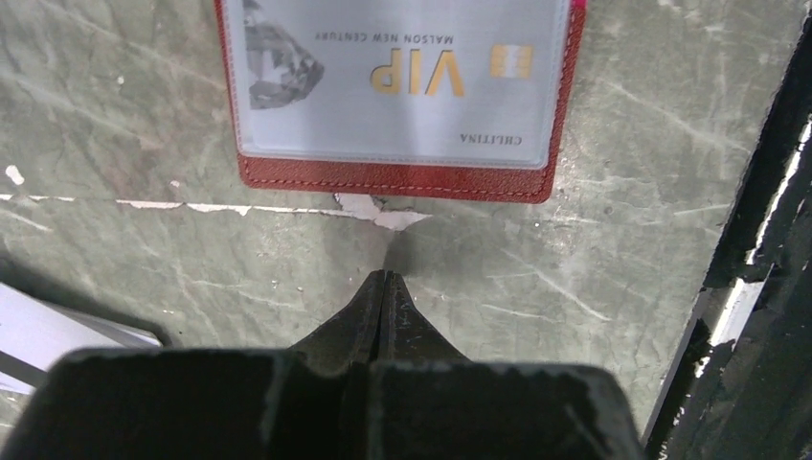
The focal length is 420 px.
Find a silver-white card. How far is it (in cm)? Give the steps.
Pixel: (413, 81)
Opposite edges: (233, 83), (558, 83)
Size in the image = 558 - 233 = 325 px
Actual size ≈ 9.3 cm
Depth = focal length * actual size / size in the image = 420 * 9.3 / 325 = 12.0 cm
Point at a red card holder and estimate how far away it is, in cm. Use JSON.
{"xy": [461, 182], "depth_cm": 13.0}
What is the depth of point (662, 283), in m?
0.152
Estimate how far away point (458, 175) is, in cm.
12.9
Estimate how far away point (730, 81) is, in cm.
12.2
